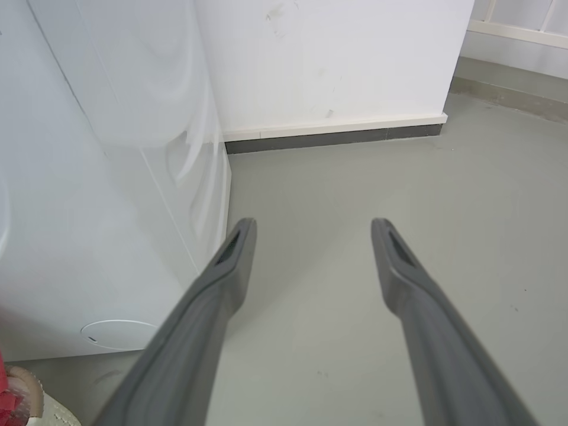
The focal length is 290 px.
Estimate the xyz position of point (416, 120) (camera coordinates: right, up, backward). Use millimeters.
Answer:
(406, 286, -864)

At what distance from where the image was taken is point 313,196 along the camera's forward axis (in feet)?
2.512

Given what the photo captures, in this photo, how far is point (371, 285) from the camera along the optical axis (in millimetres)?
566

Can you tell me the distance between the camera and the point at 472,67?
1.213m

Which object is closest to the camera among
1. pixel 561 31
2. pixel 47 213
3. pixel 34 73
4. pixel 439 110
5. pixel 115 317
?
pixel 34 73

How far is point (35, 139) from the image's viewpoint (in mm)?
216

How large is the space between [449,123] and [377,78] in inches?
15.07

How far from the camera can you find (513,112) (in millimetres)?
1019

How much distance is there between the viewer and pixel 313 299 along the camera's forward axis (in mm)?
557

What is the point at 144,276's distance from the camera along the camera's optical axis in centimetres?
34.1

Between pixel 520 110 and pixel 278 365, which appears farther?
pixel 520 110

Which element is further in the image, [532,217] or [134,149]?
[532,217]

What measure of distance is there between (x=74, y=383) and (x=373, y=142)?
91.5 centimetres

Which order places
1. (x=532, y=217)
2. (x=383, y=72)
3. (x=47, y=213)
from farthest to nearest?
1. (x=383, y=72)
2. (x=532, y=217)
3. (x=47, y=213)

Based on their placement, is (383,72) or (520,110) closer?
(383,72)

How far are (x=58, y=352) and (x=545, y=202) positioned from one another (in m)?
1.066

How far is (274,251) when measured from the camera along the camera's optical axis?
2.116ft

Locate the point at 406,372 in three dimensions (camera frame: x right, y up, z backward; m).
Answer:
(0.195, -0.255, -0.450)

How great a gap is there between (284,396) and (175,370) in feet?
1.497

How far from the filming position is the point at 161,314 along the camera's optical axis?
1.330 ft

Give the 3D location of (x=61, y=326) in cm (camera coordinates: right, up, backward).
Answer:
(-29.6, -15.1, -40.5)

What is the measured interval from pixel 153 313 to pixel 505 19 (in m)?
1.542

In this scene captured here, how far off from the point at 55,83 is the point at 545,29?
5.007ft
